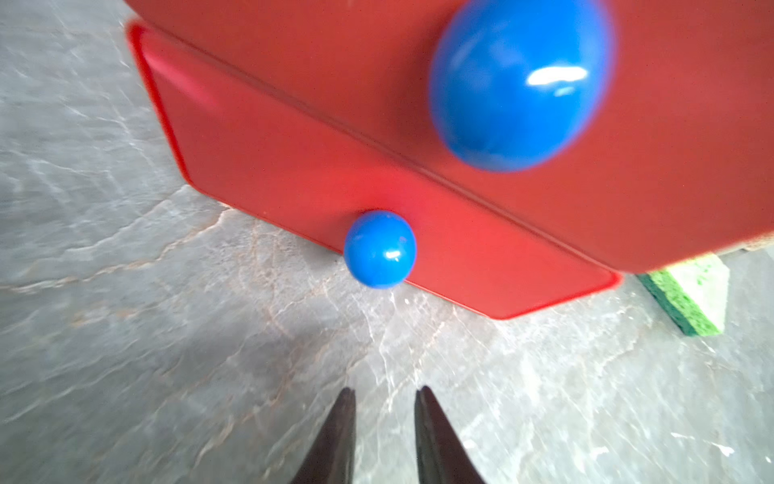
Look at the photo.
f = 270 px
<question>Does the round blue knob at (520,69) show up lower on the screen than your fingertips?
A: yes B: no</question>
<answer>B</answer>
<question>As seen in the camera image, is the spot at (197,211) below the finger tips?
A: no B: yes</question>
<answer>A</answer>
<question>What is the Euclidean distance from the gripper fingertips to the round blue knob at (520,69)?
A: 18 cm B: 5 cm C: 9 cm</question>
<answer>C</answer>
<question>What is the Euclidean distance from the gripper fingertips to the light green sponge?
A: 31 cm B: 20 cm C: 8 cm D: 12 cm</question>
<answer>A</answer>
